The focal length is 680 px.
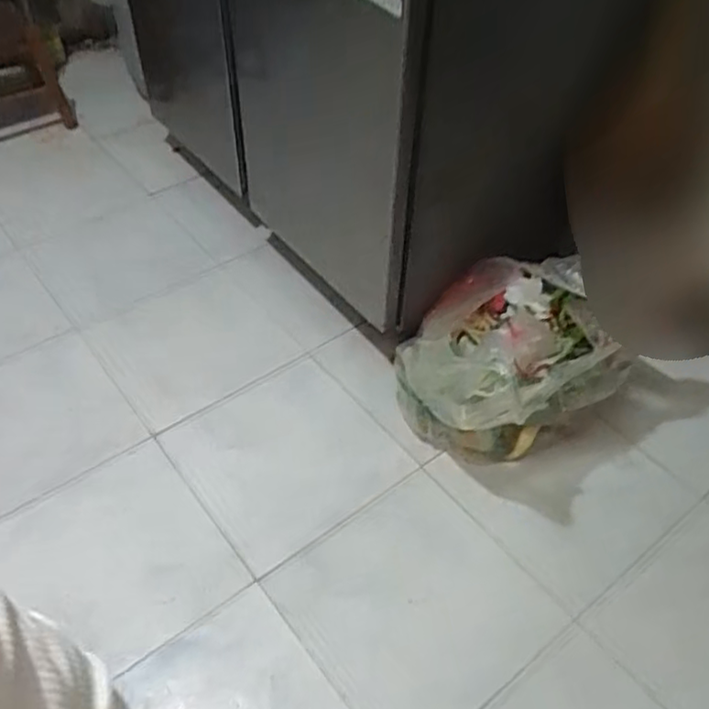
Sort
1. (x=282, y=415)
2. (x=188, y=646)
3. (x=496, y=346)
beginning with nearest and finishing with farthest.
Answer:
(x=188, y=646) < (x=496, y=346) < (x=282, y=415)

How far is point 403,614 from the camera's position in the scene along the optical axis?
1.175 metres

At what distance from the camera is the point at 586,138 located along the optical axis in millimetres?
1506

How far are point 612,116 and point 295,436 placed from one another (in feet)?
3.170

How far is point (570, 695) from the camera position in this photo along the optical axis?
1098 mm

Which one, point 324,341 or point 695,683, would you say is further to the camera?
point 324,341

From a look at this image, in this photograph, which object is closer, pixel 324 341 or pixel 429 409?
pixel 429 409

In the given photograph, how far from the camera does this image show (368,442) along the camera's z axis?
4.719 feet

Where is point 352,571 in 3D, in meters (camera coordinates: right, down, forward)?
(-0.004, 0.390, 1.228)

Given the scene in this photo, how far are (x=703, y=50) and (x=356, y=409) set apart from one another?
3.339 ft

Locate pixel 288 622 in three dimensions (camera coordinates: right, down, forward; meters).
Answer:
(-0.114, 0.459, 1.169)

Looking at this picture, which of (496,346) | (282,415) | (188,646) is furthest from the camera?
(282,415)

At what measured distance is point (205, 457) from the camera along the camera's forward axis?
1408 mm

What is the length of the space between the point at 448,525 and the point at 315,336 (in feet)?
1.862

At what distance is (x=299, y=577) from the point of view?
1.221 metres

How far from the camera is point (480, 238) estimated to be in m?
1.671

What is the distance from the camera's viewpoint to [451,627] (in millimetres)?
1165

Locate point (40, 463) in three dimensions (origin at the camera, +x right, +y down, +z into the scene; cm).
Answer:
(-62.7, 21.7, 136.4)

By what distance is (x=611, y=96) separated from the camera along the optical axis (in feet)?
4.719

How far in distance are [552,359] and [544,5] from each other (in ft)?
2.121

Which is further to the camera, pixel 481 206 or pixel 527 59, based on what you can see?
pixel 481 206

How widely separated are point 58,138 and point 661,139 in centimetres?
179.7

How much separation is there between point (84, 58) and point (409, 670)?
7.183ft
